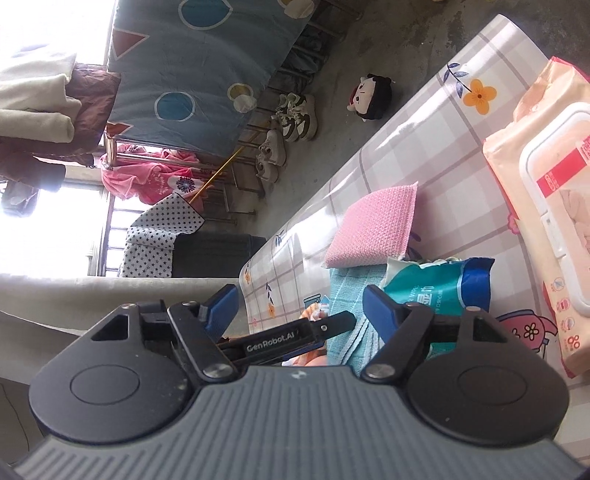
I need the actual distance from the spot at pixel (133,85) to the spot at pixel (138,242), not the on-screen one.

789 millimeters

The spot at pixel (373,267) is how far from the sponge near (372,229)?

40 millimeters

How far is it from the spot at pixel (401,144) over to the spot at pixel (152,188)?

1827 millimeters

